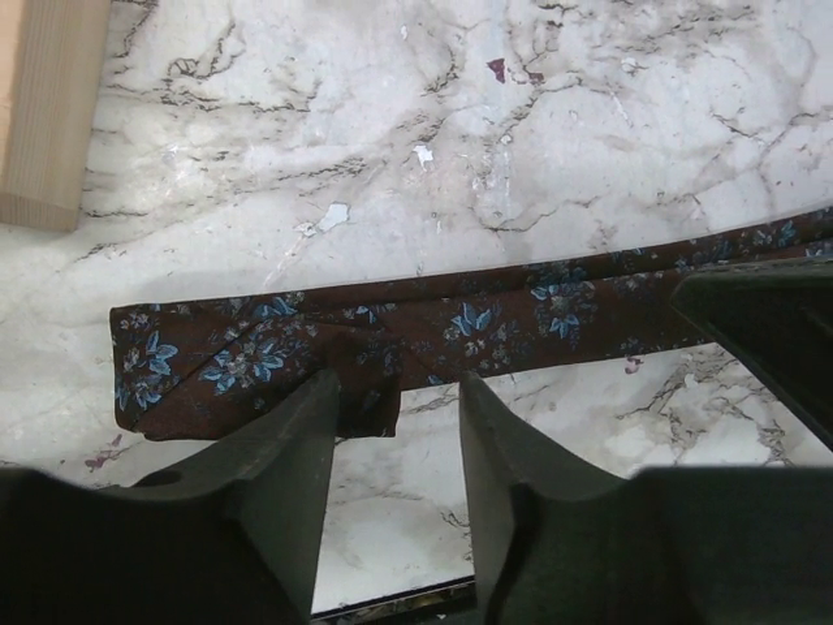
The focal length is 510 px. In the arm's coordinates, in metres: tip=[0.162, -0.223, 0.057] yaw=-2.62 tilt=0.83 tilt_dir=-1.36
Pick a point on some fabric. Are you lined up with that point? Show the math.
Fabric: pixel (203, 365)
Spot straight below the gripper: (389, 377)
Offset right in the picture ≈ -0.052 m
Offset up in the picture ≈ 0.007 m
Picture right, in the arm's axes = (cos(yaw), sin(yaw)) = (cos(-2.62), sin(-2.62)) = (-0.867, -0.498)
Picture up, in the arm's axes = (-sin(yaw), cos(yaw)) = (0.498, -0.867)
Move = offset right * picture right + offset up * picture up = -0.052 * (-0.867, -0.498) + 0.007 * (0.498, -0.867) = (0.049, 0.020) m
Target = tip + move = (0.162, -0.223) + (0.049, 0.020) = (0.211, -0.203) m
Length of the move = sqrt(0.049^2 + 0.020^2) = 0.053 m
Lined up (within 0.02 m)? 0.053 >= 0.02, so no
